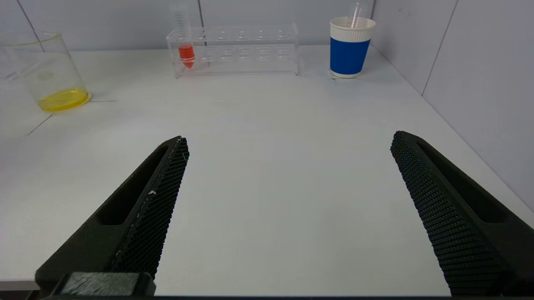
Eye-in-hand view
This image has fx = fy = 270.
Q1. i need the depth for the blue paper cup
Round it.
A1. Along the camera's viewing axis, the blue paper cup is 0.45 meters out.

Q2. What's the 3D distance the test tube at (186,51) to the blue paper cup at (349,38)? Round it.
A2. The real-world distance between the test tube at (186,51) and the blue paper cup at (349,38) is approximately 0.29 meters.

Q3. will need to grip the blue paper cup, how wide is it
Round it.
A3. The blue paper cup is approximately 0.06 meters in width.

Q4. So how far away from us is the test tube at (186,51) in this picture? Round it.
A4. Looking through the camera, the test tube at (186,51) is about 0.50 meters away.

